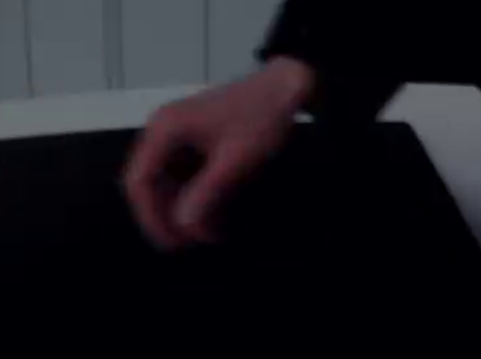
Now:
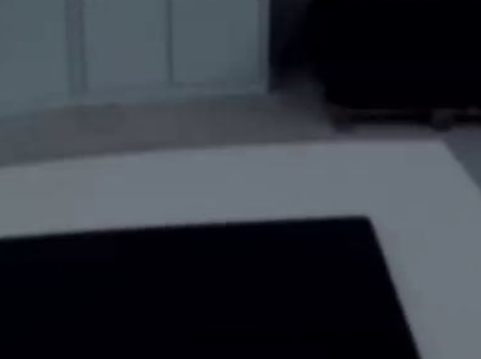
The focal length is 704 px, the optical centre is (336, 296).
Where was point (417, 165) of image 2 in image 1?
[452, 104]
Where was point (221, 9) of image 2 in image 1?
[258, 20]
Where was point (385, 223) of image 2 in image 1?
[424, 135]
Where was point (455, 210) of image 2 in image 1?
out of view
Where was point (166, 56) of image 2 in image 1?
[202, 65]
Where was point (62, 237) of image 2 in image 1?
[116, 132]
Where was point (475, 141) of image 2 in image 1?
out of view
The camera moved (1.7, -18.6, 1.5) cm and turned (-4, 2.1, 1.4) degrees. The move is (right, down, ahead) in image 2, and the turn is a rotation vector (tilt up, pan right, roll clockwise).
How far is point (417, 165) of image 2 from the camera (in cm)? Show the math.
Same point in image 1: (452, 104)
Lens distortion: too large to triangulate
Depth: about 102.4 cm
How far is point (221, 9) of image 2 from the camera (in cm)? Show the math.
Same point in image 1: (258, 20)
Lens distortion: too large to triangulate
Depth: about 300.4 cm
